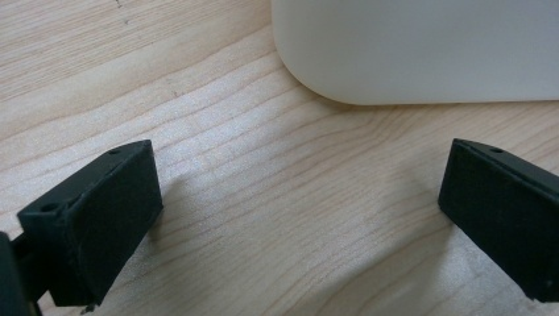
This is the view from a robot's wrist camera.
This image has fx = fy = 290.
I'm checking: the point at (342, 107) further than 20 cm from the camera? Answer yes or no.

No

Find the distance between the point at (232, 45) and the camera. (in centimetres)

Approx. 11.8 cm

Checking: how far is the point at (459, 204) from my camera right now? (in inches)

Approx. 3.2 in

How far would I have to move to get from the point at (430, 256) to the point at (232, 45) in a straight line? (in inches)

Approx. 4.2 in

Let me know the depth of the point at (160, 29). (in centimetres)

Approx. 12.0 cm

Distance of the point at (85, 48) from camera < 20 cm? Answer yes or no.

Yes

